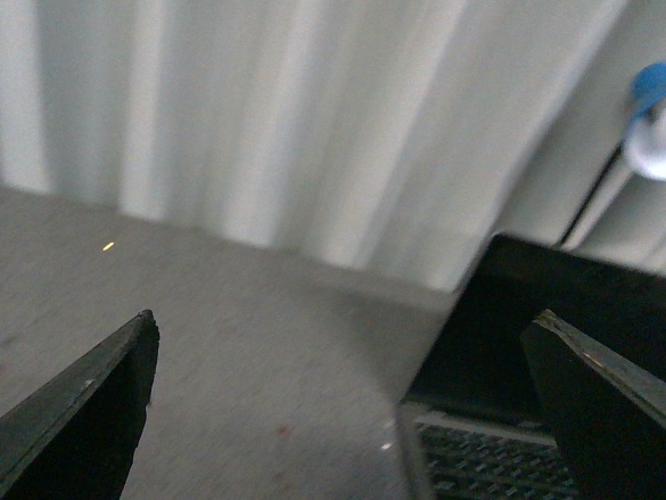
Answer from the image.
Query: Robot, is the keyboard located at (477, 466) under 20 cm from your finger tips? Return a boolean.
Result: False
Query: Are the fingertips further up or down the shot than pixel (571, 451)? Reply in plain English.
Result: In the shot, the fingertips appear further up.
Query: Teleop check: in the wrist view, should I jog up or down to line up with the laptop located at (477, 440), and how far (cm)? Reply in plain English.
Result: That's 34.2 cm down, gripper frame.
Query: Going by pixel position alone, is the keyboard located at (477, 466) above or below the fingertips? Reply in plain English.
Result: In the image, the keyboard located at (477, 466) is below the fingertips.
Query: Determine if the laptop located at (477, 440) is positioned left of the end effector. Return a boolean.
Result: False
